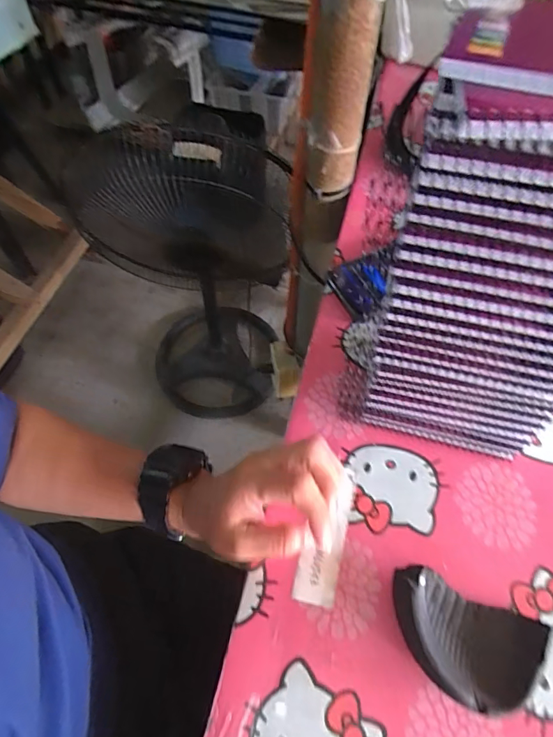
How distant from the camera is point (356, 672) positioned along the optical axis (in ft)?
0.971

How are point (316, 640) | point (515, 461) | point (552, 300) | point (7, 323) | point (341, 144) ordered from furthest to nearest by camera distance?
1. point (7, 323)
2. point (341, 144)
3. point (515, 461)
4. point (316, 640)
5. point (552, 300)

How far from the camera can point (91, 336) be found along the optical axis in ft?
4.790

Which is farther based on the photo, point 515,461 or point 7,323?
point 7,323

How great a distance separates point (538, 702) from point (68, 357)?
1427 mm

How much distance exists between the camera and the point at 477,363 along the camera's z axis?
287 millimetres

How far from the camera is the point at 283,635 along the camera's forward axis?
1.012 ft

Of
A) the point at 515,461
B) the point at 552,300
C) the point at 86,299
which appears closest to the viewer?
the point at 552,300

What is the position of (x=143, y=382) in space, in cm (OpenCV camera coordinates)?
(-41.9, 4.5, 136.5)

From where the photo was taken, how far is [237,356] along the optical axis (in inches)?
52.62

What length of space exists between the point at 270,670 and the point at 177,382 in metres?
1.118

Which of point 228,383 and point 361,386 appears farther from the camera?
point 228,383

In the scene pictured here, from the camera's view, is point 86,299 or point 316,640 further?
point 86,299

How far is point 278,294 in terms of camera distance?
5.111ft

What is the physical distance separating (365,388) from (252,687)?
0.224 m

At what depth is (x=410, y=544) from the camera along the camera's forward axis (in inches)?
13.31

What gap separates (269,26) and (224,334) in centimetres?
89.0

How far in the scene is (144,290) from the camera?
1533 millimetres

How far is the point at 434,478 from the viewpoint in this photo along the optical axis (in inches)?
14.38

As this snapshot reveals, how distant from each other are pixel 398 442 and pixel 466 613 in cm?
13.4

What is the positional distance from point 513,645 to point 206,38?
1.817 m

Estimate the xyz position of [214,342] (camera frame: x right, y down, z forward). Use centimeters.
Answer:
(-19.6, -8.1, 135.8)

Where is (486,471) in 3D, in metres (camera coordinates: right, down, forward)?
(0.179, 0.088, 0.366)
